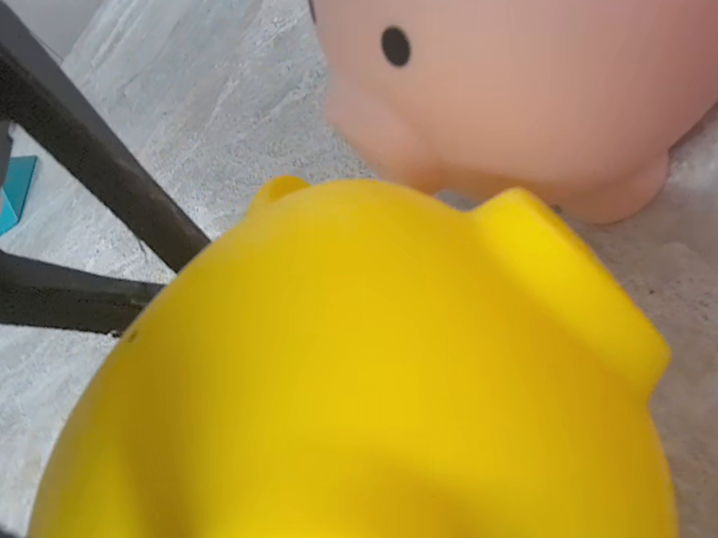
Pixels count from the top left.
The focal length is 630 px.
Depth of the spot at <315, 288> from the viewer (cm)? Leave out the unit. 8.1
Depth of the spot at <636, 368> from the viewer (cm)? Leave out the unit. 9.1
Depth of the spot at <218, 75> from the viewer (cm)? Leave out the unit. 35.7
